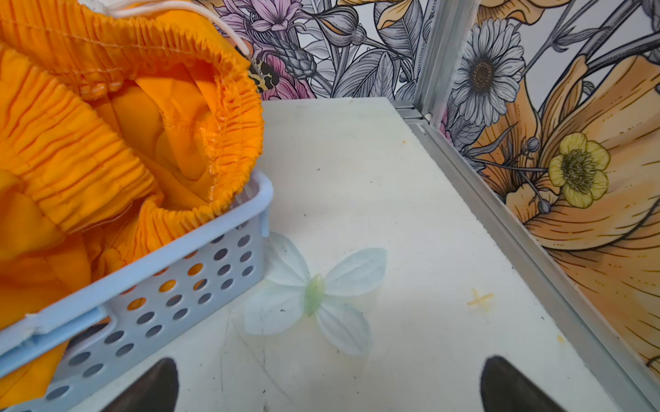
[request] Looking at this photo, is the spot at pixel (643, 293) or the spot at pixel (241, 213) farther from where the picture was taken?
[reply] The spot at pixel (643, 293)
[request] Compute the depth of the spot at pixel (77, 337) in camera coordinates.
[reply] About 14.6 centimetres
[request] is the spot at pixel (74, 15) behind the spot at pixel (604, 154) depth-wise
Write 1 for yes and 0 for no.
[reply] 0
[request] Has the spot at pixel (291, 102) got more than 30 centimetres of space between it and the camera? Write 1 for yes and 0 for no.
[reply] 1
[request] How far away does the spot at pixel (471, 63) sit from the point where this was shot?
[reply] About 41.2 centimetres
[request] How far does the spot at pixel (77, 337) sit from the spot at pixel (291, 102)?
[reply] About 33.9 centimetres
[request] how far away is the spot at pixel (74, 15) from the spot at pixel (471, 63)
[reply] About 42.1 centimetres
